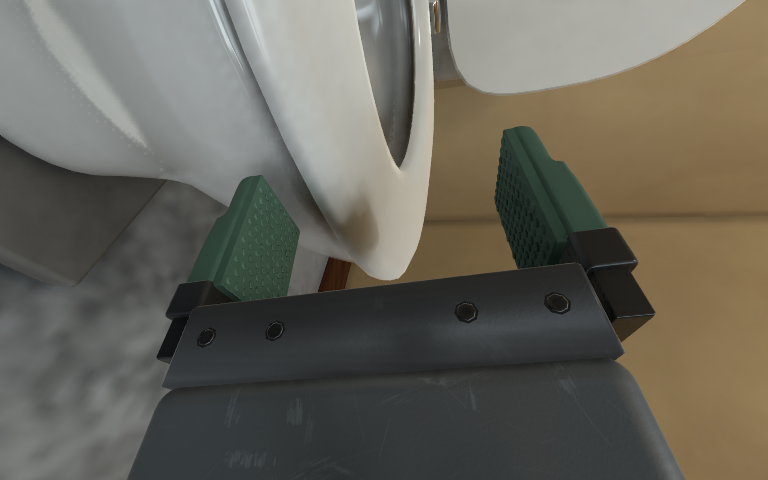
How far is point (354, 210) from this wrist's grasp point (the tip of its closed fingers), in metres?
0.02

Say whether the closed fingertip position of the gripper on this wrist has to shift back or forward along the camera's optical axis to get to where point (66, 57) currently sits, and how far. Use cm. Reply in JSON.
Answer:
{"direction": "forward", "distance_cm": 5.3}

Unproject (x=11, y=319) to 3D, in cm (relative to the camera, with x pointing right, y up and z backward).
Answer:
(-45.5, -9.7, -36.2)

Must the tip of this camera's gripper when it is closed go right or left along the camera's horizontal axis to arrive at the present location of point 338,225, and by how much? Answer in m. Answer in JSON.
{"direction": "left", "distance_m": 0.022}

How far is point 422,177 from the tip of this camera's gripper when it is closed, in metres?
0.24

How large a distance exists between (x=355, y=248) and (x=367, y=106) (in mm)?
75

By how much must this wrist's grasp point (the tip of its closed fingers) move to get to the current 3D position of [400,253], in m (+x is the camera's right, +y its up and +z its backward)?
(0.013, -0.033, -0.107)

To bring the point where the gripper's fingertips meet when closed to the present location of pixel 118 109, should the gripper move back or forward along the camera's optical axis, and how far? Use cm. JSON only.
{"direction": "forward", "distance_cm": 5.6}

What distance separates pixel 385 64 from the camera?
450 mm

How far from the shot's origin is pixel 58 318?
40.4 centimetres

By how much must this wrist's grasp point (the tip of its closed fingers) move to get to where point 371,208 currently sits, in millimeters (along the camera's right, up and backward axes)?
(-7, -5, -33)

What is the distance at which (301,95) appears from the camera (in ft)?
0.33

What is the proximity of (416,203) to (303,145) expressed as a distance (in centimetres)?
21.7

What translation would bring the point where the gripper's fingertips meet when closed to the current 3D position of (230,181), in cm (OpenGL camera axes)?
(-8.5, 1.0, -3.5)

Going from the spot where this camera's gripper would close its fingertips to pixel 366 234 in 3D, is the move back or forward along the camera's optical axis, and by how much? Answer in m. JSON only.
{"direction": "forward", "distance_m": 0.032}

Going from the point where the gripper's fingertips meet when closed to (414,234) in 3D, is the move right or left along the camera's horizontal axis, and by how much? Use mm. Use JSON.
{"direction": "right", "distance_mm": 31}

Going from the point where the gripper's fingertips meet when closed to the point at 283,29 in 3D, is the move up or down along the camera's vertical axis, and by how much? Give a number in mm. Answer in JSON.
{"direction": "up", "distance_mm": 40}

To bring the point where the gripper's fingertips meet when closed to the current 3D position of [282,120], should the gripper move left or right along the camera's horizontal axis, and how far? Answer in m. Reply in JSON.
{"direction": "left", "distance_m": 0.035}

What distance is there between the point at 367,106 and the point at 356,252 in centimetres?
7.8

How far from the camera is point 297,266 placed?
98.3 centimetres
